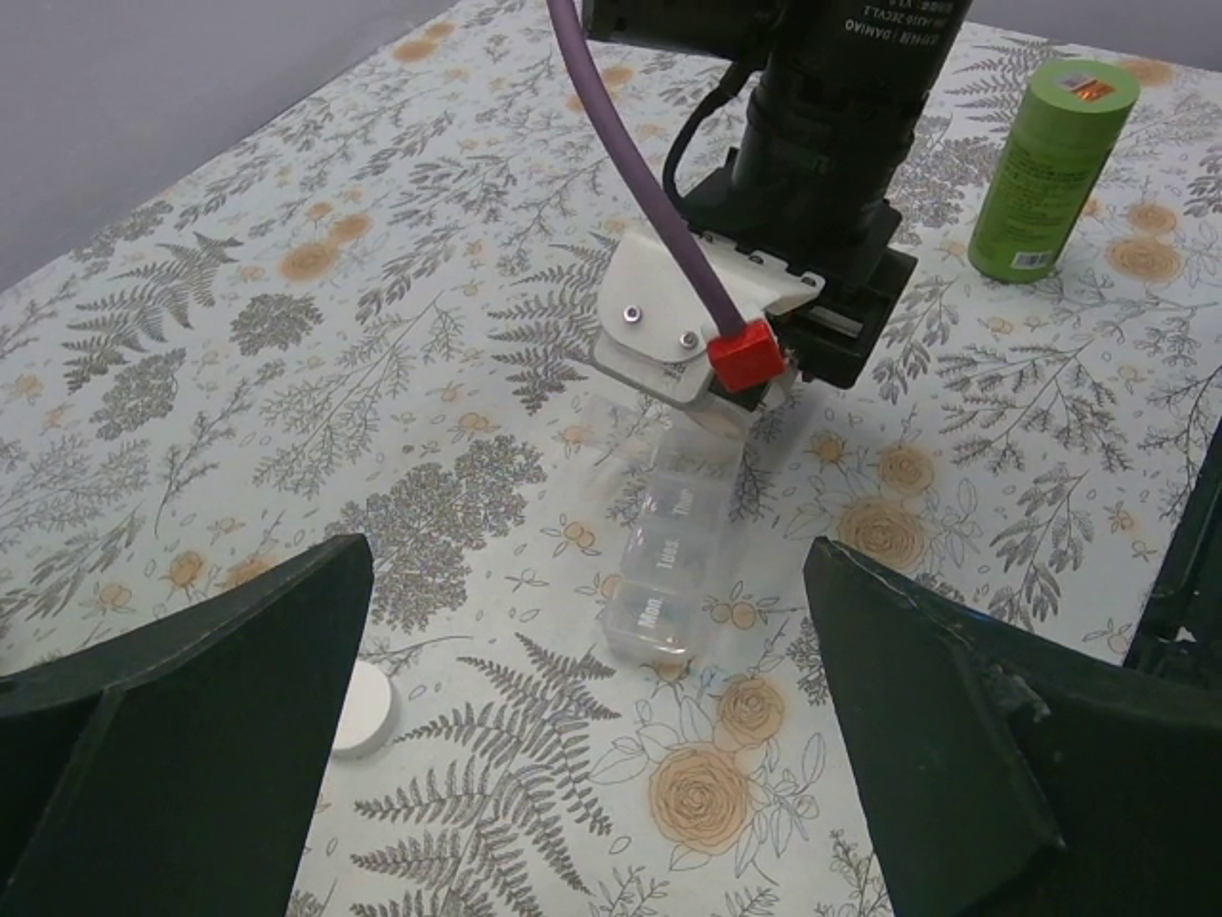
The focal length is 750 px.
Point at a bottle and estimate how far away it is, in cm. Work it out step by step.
Position in the image: (1075, 106)
Endpoints: (1005, 148), (1091, 190)
Span in the image = sqrt((1091 - 1005)^2 + (190 - 148)^2) = 96 px
Physical span: about 4.9 cm
Distance = focal length * physical span / span in the image = 750 * 4.9 / 96 = 38.3 cm
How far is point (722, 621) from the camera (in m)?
0.335
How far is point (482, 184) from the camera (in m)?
0.548
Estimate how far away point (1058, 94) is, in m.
0.362
